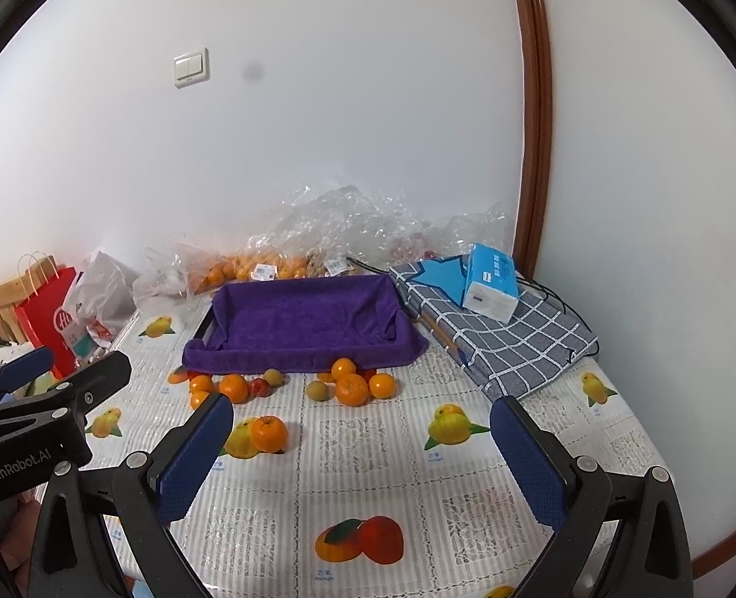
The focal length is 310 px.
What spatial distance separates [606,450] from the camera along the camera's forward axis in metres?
0.266

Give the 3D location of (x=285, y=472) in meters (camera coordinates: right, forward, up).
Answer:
(-0.089, 0.286, -0.188)

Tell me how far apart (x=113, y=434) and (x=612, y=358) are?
0.876 meters

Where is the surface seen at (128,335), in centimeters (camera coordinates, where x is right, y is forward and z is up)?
(-49.1, 48.5, -7.0)

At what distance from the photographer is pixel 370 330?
1.607ft

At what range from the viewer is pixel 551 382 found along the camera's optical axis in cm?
38.3

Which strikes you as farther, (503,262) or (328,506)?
(503,262)

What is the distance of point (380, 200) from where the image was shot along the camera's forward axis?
2.248 feet

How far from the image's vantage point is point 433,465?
291mm

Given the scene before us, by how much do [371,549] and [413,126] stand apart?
74.0 centimetres

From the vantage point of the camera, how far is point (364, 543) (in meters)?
0.220

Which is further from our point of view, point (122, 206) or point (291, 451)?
point (122, 206)

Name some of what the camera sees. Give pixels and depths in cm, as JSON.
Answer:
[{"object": "purple towel", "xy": [302, 323], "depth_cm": 51.1}, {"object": "small red fruit", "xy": [260, 387], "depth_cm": 37.5}]

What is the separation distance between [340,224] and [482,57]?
1.786 feet

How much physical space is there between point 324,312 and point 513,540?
17.77 inches

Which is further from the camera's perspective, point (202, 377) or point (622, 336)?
point (622, 336)

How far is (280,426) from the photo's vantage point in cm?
30.6

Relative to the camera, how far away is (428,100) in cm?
57.7
